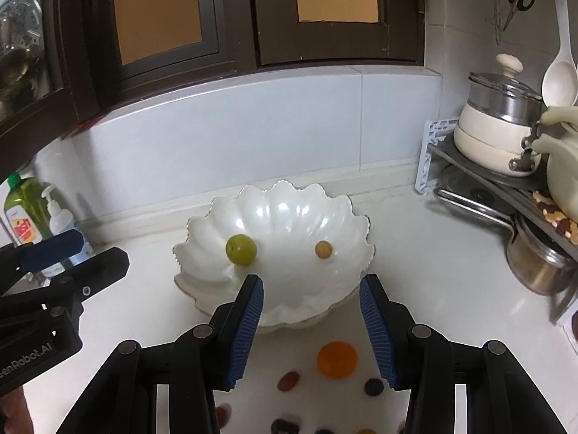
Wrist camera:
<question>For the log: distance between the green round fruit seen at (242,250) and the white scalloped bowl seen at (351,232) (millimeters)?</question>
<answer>165 millimeters</answer>
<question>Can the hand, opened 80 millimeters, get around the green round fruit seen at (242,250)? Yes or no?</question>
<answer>yes</answer>
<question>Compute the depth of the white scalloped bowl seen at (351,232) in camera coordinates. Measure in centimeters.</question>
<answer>40 centimeters</answer>
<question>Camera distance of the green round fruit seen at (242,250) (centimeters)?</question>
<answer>38 centimeters</answer>
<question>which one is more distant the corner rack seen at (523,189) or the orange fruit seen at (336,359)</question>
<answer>the corner rack</answer>
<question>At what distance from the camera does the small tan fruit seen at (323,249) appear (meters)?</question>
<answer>0.40 meters</answer>
